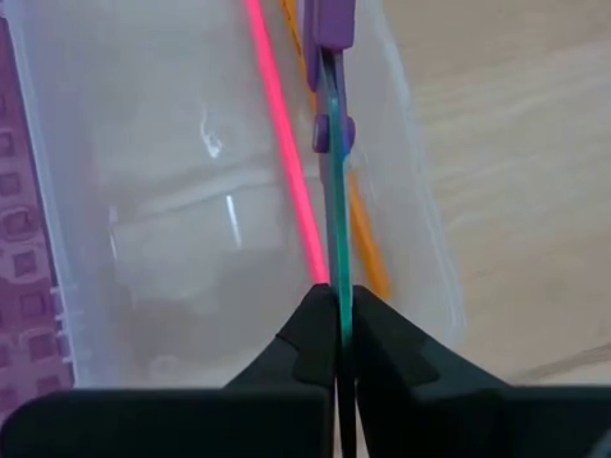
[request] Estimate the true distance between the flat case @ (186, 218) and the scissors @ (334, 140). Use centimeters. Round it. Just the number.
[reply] 10
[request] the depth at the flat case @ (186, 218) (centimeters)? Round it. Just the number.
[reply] 17
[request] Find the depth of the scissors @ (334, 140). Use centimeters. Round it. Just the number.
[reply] 9
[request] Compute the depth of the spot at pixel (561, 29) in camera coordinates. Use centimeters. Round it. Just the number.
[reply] 20
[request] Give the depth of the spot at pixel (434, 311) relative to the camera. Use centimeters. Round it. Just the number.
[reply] 18
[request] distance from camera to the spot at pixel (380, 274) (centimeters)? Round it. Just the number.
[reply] 18
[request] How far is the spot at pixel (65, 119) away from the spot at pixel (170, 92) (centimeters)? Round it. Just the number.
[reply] 4
